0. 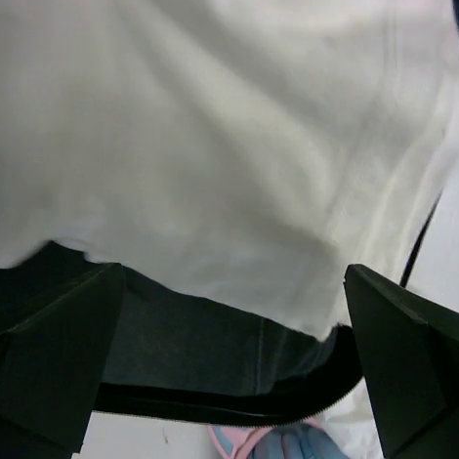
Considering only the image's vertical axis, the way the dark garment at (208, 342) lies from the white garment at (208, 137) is down.
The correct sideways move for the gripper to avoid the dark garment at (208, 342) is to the right.
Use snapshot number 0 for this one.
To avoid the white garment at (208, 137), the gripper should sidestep right.
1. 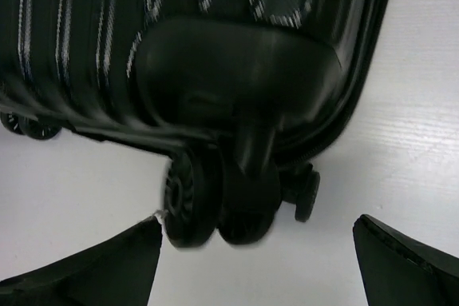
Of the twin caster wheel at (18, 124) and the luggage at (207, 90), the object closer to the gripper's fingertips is the luggage.
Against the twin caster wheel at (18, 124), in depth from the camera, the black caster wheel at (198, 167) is closer.
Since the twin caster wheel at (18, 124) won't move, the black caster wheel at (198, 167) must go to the left in the image to meet it.
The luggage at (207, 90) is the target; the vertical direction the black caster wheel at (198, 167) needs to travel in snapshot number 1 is up.
